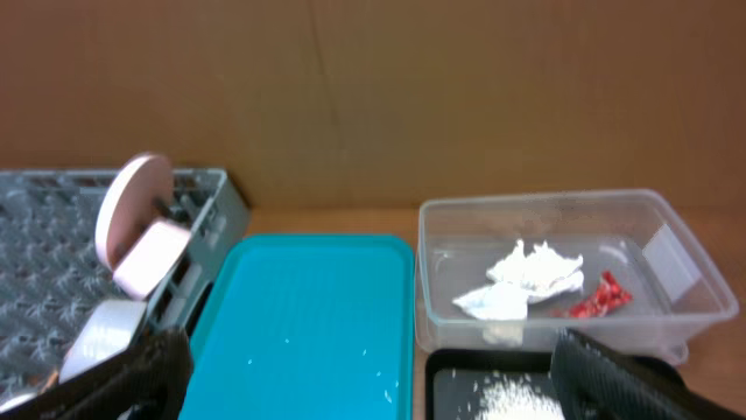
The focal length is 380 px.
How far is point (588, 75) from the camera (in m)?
0.46
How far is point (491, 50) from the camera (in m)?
0.45
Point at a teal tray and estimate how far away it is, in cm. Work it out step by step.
Location: (304, 336)
Opposite edges: (197, 326), (412, 328)
Apparent size = √((412 − 197)² + (328 − 326)²) = 215 px
Physical size ≈ 30.6 cm
Distance from the camera = focal length × physical size / apparent size = 380 × 30.6 / 215 = 54.1 cm
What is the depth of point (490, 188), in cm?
61.6
